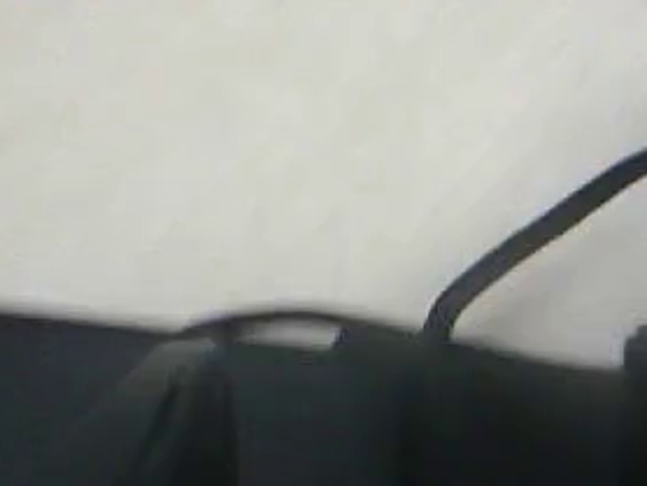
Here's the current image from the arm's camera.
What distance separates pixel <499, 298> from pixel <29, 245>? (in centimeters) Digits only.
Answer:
14.1
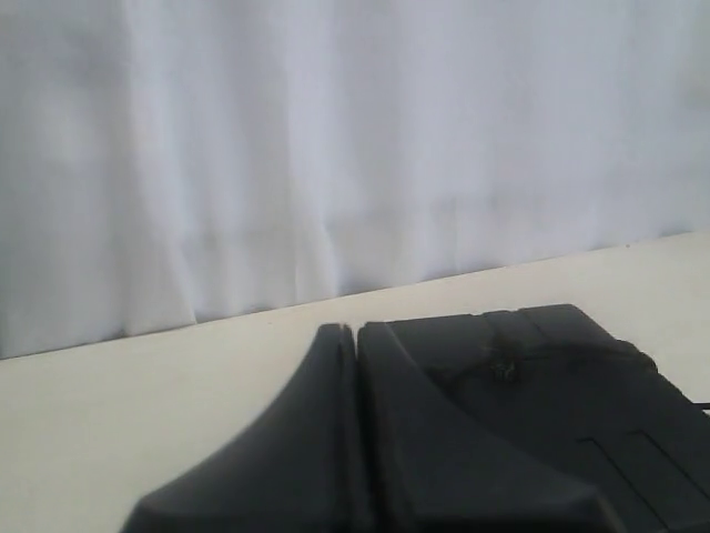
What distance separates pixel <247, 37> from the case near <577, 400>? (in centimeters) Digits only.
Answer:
45.7
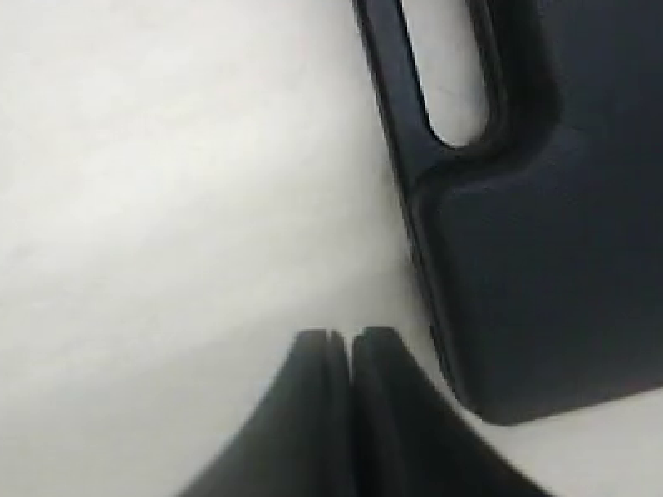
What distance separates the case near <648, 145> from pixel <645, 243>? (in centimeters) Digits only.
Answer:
3.0
